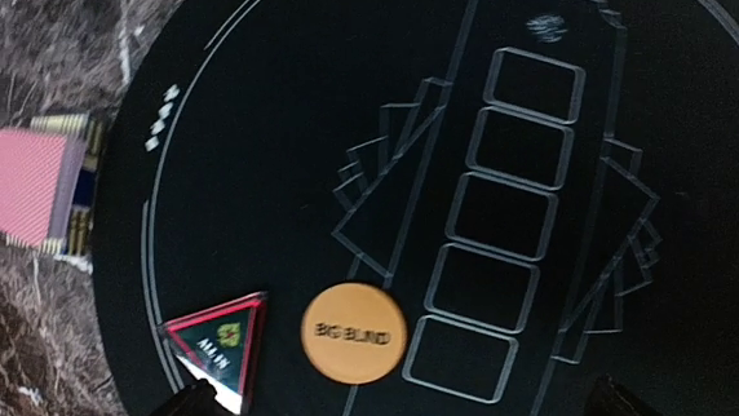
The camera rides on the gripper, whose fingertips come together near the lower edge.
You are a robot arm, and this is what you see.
### Distance, please: fingertips to the marble at column 79, row 26. (in cm)
35.9cm.

